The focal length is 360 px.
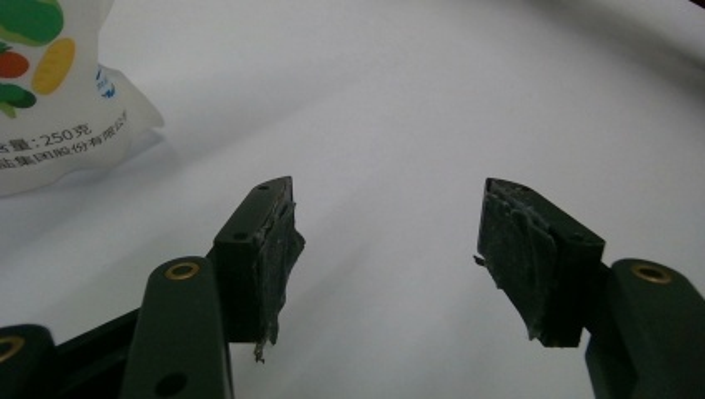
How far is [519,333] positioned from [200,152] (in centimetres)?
16.7

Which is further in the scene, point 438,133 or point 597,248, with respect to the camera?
point 438,133

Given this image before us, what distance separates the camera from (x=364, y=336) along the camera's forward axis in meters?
0.14

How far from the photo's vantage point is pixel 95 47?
0.12m

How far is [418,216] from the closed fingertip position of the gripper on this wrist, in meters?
0.07

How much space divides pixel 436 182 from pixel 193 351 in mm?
157

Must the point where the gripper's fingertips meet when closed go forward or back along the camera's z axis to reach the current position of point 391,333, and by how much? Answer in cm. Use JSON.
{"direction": "forward", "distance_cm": 3.4}

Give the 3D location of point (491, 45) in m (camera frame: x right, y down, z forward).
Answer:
(0.102, -0.114, 0.265)

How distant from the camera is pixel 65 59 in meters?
0.12

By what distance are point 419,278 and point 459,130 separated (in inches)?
3.87

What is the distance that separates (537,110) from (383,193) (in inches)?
5.26

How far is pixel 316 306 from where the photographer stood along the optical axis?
145 millimetres

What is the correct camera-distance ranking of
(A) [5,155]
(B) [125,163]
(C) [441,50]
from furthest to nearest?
(C) [441,50] → (B) [125,163] → (A) [5,155]

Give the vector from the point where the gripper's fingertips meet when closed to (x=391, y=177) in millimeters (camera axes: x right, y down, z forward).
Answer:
(10, -14, 74)

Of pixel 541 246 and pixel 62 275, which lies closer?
pixel 541 246

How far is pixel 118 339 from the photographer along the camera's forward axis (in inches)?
2.45

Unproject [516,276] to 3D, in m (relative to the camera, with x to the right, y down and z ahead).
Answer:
(0.040, 0.019, 0.088)

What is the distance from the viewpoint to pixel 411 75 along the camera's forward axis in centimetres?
23.0

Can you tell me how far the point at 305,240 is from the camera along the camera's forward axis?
0.16 metres

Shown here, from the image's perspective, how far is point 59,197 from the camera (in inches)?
5.81

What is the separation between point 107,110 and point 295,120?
0.08 metres

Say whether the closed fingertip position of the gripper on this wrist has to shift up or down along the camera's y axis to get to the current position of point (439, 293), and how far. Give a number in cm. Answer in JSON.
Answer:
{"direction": "down", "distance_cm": 3.9}

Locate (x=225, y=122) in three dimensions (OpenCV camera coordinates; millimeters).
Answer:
(-65, -39, 183)

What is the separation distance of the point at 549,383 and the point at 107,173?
0.681ft

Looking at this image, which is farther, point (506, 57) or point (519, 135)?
point (506, 57)

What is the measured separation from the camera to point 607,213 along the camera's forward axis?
0.663 ft

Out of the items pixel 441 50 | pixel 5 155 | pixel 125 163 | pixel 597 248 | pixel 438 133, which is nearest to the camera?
pixel 597 248
